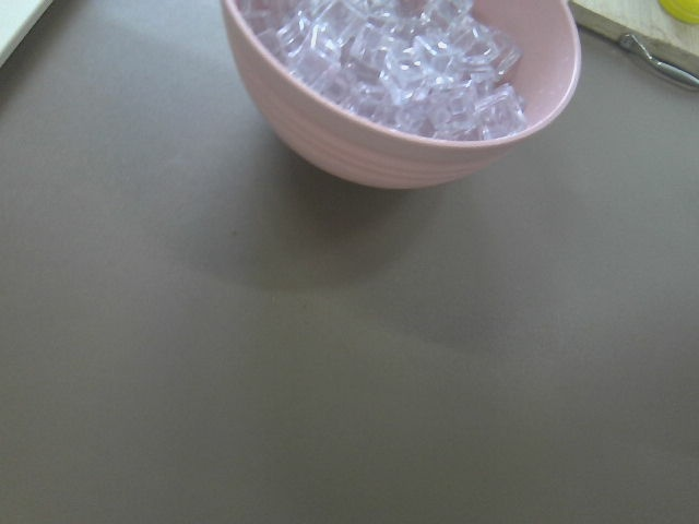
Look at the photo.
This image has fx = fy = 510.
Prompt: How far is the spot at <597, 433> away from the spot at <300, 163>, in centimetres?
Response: 23.8 centimetres

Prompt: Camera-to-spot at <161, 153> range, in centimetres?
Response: It's roughly 27.2 centimetres from the lens.

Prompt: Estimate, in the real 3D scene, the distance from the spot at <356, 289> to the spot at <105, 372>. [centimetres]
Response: My estimate is 13.0 centimetres.

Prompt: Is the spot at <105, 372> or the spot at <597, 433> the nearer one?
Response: The closer one is the spot at <105, 372>.

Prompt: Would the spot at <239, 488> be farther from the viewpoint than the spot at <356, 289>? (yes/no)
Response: No.

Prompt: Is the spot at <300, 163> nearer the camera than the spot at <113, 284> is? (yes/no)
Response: No.

